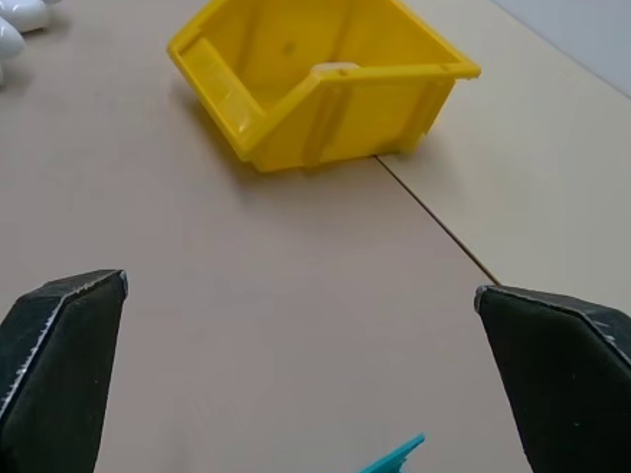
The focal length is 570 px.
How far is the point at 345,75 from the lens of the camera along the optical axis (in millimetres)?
315

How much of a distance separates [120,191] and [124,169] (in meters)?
0.02

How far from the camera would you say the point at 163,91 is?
1.225 feet

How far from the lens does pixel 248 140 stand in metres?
0.31

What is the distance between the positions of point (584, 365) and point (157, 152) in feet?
0.96

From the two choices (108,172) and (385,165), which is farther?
(385,165)

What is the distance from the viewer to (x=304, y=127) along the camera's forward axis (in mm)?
327

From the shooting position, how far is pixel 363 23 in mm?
442

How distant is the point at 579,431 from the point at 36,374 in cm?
6.7

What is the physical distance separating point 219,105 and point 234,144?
3.1cm

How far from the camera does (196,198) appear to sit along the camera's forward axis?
310 mm

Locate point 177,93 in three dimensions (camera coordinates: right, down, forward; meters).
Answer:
(-0.092, -0.096, 0.377)

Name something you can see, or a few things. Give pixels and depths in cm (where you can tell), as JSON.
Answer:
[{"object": "table", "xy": [175, 274]}, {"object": "yellow bin", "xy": [317, 85], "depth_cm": 30.5}]

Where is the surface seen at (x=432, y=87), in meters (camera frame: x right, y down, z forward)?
(0.074, -0.095, 0.372)

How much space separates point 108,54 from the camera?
0.38 metres

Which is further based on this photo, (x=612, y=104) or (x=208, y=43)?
(x=612, y=104)

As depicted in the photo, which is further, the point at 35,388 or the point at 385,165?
the point at 385,165

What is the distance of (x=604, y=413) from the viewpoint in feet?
0.23
